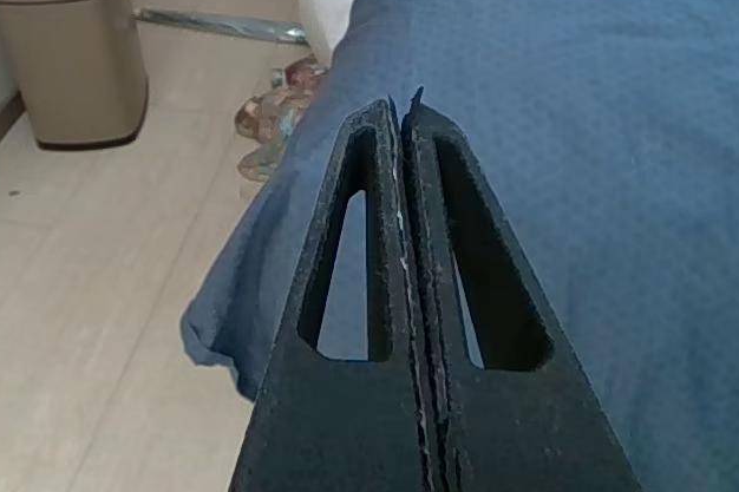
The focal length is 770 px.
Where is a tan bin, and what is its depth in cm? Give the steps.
Position in the image: (64, 18)
Opposite edges: (8, 47), (135, 22)
Size in the image = √((135 - 8)² + (47 - 22)²) = 129 px
Real size ≈ 16.4 cm
Distance from the camera = focal length · real size / size in the image = 770 · 16.4 / 129 = 97.9 cm
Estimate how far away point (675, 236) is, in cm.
31.2
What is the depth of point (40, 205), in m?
0.96
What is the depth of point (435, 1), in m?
0.38
